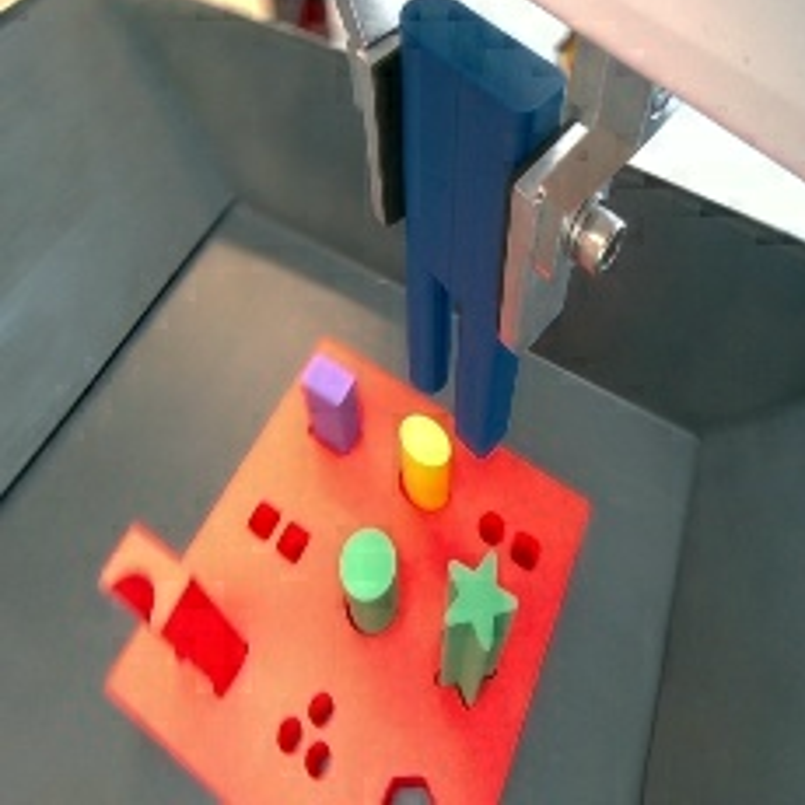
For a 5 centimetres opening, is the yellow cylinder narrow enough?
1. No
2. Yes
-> 2.
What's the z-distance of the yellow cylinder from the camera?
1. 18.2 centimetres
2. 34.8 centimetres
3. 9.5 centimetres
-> 2.
